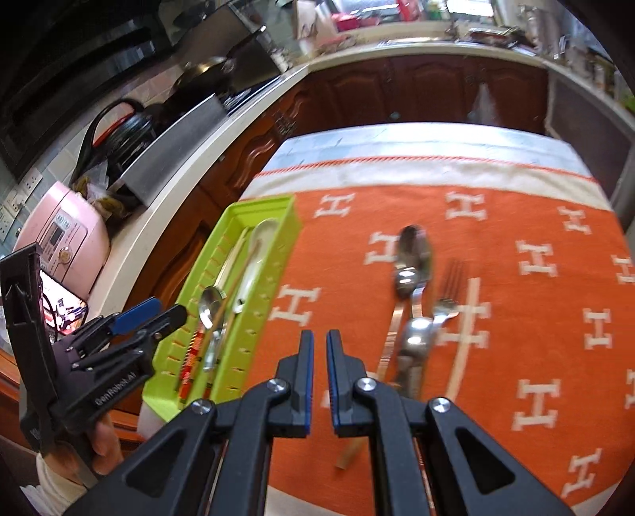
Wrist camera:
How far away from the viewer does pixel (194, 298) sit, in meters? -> 0.286 meters
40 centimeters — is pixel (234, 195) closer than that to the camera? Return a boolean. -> false
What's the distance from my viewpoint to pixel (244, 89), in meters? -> 0.820 meters
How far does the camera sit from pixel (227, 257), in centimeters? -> 33.5 centimeters
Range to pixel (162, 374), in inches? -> 9.2 inches
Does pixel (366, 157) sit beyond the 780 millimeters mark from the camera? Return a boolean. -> false
